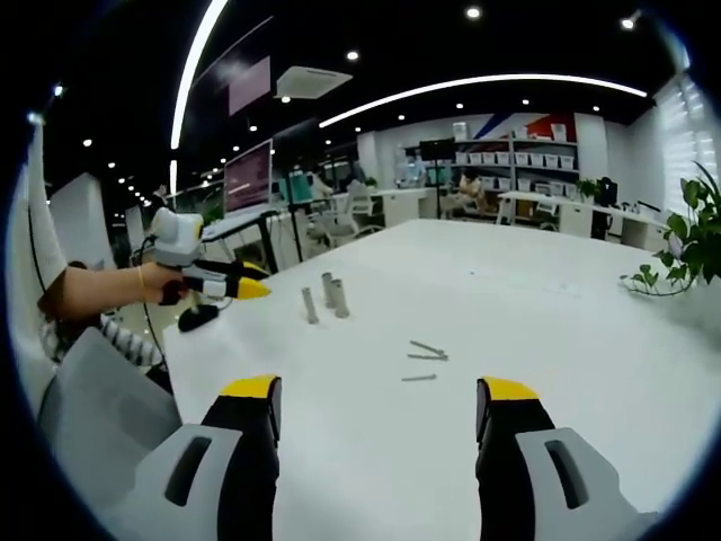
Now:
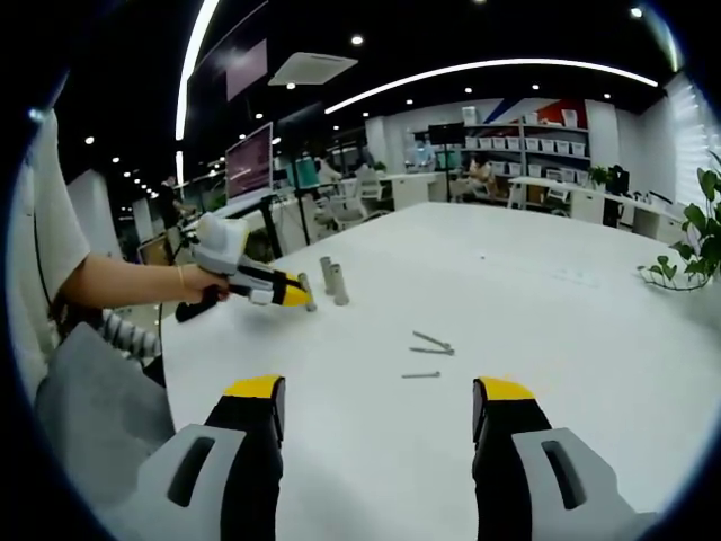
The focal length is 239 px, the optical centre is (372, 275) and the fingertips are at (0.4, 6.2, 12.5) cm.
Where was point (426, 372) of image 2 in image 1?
[423, 374]
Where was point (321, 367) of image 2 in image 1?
[324, 374]
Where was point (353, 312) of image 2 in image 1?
[353, 324]
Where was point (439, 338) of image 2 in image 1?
[434, 346]
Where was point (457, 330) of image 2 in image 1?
[450, 339]
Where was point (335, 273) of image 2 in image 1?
[336, 288]
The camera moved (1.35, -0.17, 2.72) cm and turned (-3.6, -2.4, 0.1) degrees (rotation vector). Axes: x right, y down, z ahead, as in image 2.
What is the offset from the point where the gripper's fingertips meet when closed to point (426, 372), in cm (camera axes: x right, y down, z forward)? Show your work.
Same point in image 1: (423, 374)
Lens distortion: too large to triangulate
Depth ≈ 23.6 cm
Right of the camera ≈ 5.8 cm
Down from the camera ≈ 10.3 cm
From the fingertips = (right, down, depth) - fingertips = (5.8, 10.3, 23.6) - (0.4, 6.2, 12.5) = (5.4, 4.1, 11.1) cm
Would the fingertips close on that exact spot? no
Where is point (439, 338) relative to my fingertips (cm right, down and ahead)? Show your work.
Same point in image 1: (434, 346)
Lens distortion: small
Without the rotation = (434, 346) rotated by (3.6, 2.4, -0.1) degrees = (444, 331)
Disparity in y = 331 - 338 = -7 px, too small to triangulate
Depth ≈ 28.0 cm
Right of the camera ≈ 8.4 cm
Down from the camera ≈ 7.8 cm
From the fingertips = (right, down, depth) - fingertips = (8.4, 7.8, 28.0) - (0.4, 6.2, 12.5) = (8.0, 1.6, 15.5) cm
Would the fingertips close on that exact spot? no
